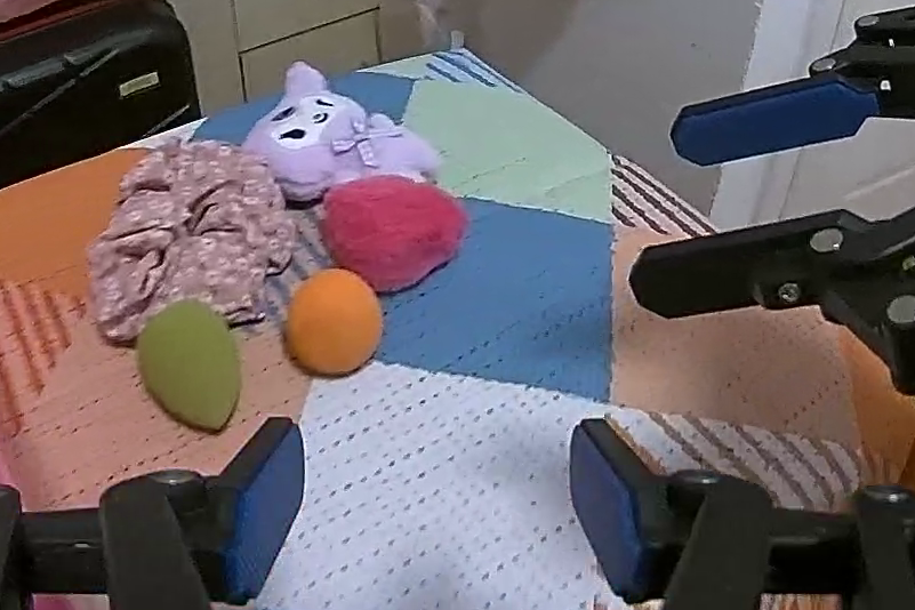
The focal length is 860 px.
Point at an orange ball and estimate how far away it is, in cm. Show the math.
Pixel: (334, 320)
Endpoints: (333, 269), (333, 378)
Apparent size = 378 − 269 = 109 px
True size ≈ 4.6 cm
Depth = focal length × true size / apparent size = 860 × 4.6 / 109 = 36.3 cm
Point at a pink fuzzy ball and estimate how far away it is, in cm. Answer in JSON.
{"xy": [399, 233], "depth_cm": 38.1}
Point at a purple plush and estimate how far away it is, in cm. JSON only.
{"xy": [334, 137], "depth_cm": 43.6}
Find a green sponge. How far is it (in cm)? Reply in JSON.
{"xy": [187, 363], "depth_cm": 32.6}
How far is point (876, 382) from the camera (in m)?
0.362
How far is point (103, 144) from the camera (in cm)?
92.4
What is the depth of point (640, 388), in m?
0.358
